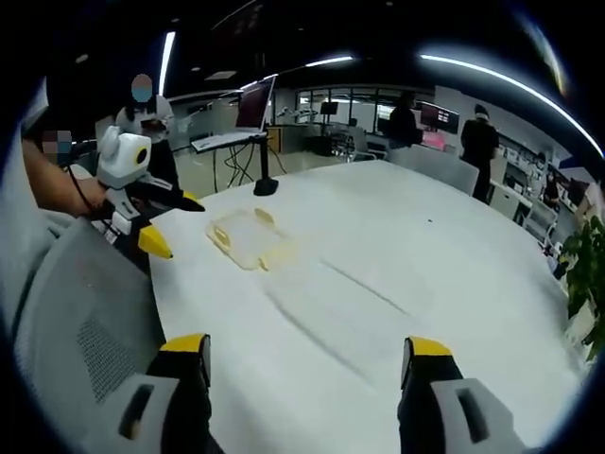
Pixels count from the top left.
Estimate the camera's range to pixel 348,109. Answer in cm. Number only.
383.3
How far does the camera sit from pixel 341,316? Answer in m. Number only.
0.231
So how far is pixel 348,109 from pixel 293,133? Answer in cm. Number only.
145.3
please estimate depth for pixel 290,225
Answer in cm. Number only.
40.2
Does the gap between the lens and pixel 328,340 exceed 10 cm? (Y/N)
Y.
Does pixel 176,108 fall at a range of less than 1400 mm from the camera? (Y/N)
N.
